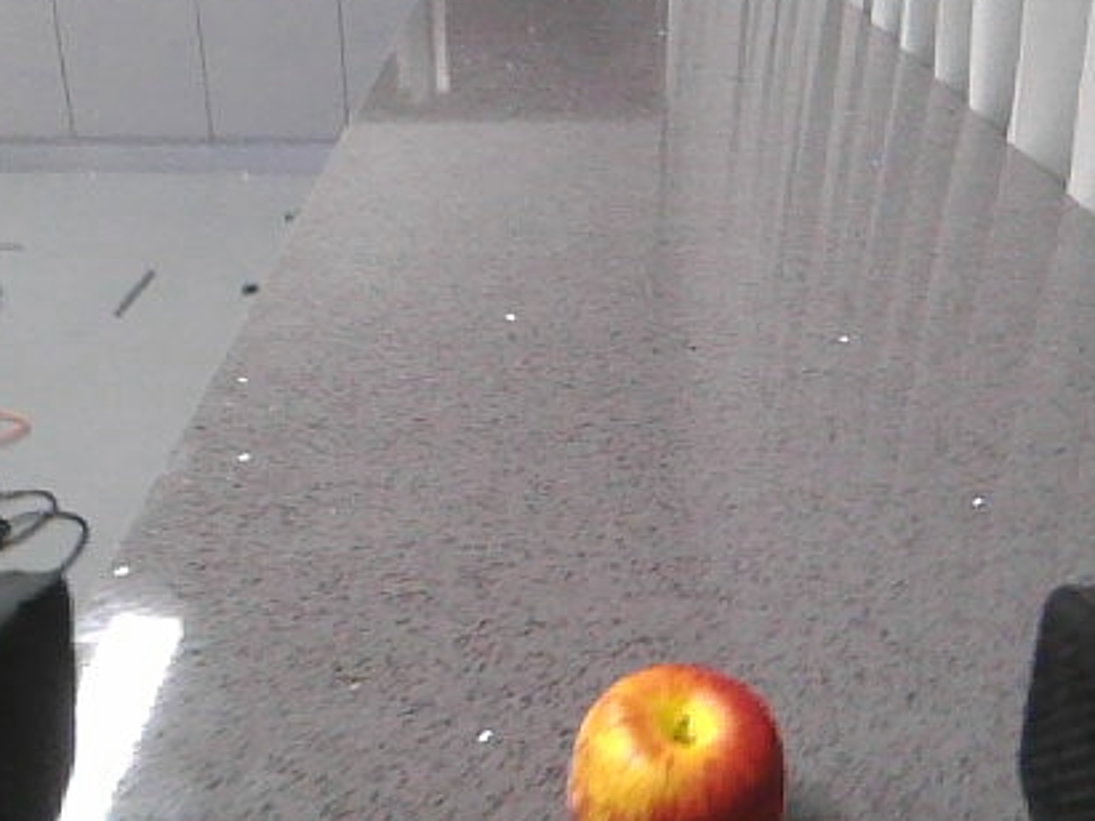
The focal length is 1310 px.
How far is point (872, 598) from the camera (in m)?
0.601
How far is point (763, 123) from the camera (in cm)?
135.0
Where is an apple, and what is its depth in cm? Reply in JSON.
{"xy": [678, 774], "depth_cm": 41.3}
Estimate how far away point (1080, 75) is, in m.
1.159
